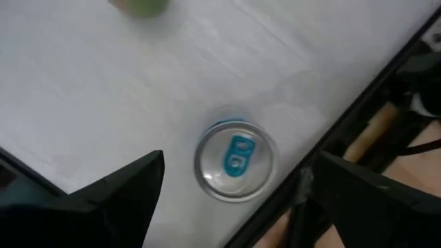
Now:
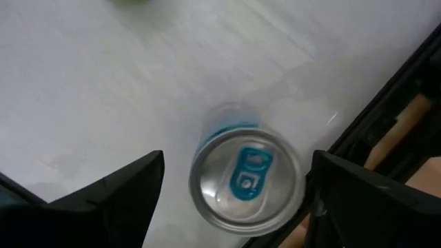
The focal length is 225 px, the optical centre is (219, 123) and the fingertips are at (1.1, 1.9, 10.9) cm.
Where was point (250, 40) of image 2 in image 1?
[249, 51]
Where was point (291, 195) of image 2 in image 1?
[270, 171]
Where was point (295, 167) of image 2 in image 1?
[272, 151]
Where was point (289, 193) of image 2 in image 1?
[269, 170]
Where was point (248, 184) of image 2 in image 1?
[236, 164]
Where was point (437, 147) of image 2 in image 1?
[404, 147]
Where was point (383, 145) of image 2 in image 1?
[358, 145]
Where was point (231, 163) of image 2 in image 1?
[224, 148]
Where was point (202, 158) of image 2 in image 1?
[203, 144]
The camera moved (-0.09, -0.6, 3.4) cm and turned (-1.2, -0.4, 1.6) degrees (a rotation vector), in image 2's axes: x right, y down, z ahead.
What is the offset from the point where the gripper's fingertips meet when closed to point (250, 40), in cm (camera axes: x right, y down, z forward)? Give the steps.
Match in image 1: (249, 51)
Lens distortion: small
With the camera's turn undone = (249, 51) rotated by (1.2, 0.4, -1.6) degrees = (249, 45)
Disparity in y = 45 - 40 = 5 px, too small to triangulate
Estimated depth ≈ 22.1 cm
Right of the camera ≈ 3.0 cm
Down from the camera ≈ -8.3 cm
Offset = (right, down, depth) - fingertips = (3.0, -8.3, 22.1) - (1.1, 1.9, 10.9) = (1.9, -10.2, 11.2) cm
If I closed now, would that point be between the fingertips? no
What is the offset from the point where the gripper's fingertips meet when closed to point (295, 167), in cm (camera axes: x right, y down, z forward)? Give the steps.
Match in image 1: (272, 151)
Lens distortion: small
With the camera's turn undone = (272, 151) rotated by (1.2, 0.4, -1.6) degrees = (274, 145)
Disparity in y = 145 - 167 = -22 px
Pixels from centre = 145 - 123 = 22 px
Depth = (focal length · move down - pixels from centre · move ahead) / disparity = (225 · (-0.6) - 22 · 3.4) / (-22) = (-135 - 74.8) / (-22) = -209.8 / (-22) = 9.5 cm
Right of the camera = (x - centre x) · depth / focal length = (295 - 219) · 9.5 / 225 = 3.2 cm
Down from the camera = (y - centre y) · depth / focal length = (167 - 123) · 9.5 / 225 = 1.9 cm
Offset = (right, down, depth) - fingertips = (3.2, 1.9, 9.5) - (1.1, 1.9, 10.9) = (2.1, 0.0, -1.4) cm
If I closed now, would that point be between the fingertips? maybe
